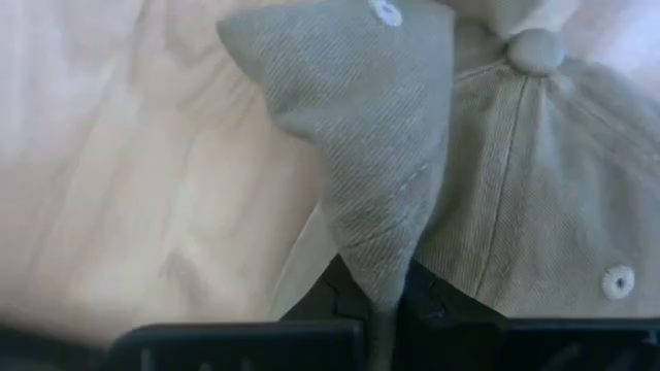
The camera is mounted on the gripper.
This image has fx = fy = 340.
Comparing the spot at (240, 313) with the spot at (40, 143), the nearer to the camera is the spot at (40, 143).
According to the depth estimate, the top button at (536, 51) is 0.138 m from the camera.
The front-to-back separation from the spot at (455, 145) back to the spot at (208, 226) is 0.034 m.
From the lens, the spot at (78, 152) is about 0.147 m away.
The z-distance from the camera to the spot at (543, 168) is 0.138 m.
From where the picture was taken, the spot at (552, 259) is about 0.139 m away.
